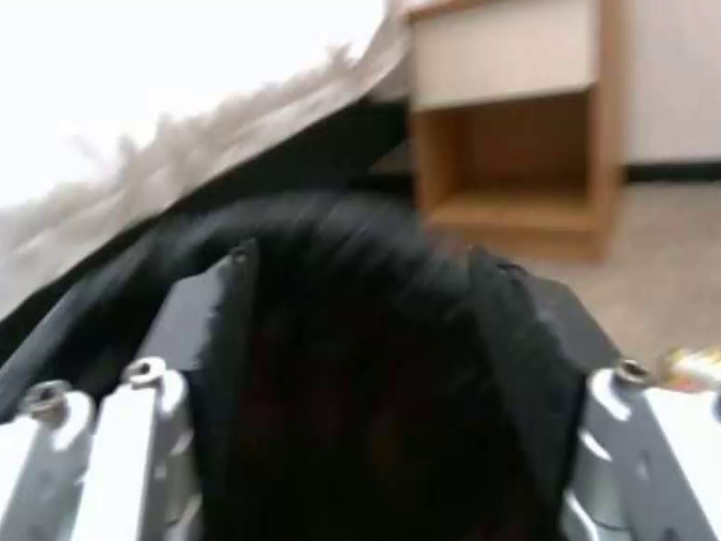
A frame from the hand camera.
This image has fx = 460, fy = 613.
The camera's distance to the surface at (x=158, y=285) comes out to 20.8 cm.
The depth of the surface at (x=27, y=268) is 44.9 cm.
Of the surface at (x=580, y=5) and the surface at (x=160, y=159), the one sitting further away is the surface at (x=580, y=5).
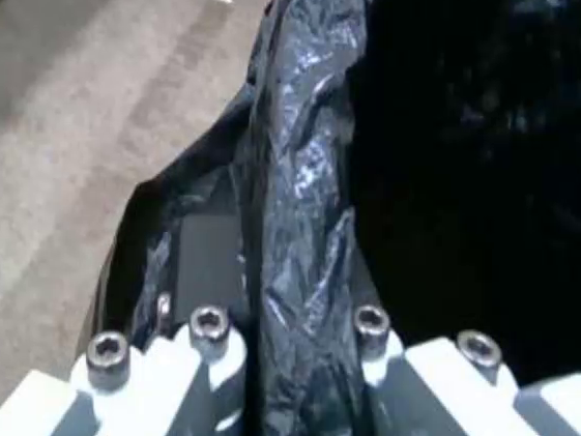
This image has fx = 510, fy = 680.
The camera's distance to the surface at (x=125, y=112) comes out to 68.8 cm.
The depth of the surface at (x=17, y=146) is 59.7 cm.
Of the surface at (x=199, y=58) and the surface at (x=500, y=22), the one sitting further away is the surface at (x=199, y=58).
